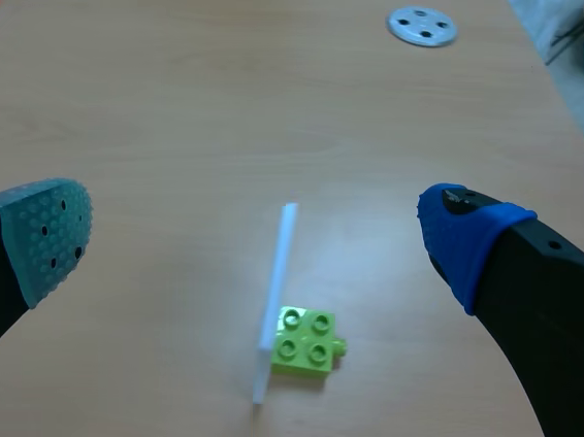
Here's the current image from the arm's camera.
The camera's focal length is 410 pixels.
[INFO] the green brick observed depth (cm): 22.8
[INFO] gripper opening for the green brick (cm): 4.1
